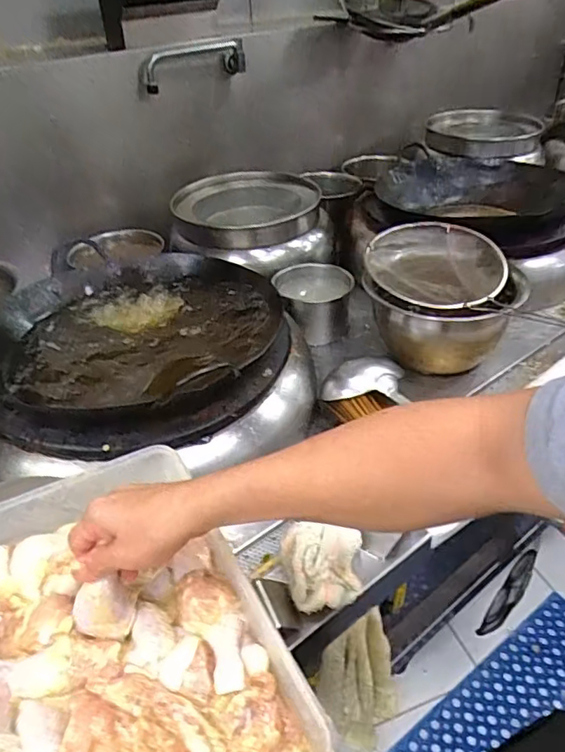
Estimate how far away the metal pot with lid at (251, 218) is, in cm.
118.7
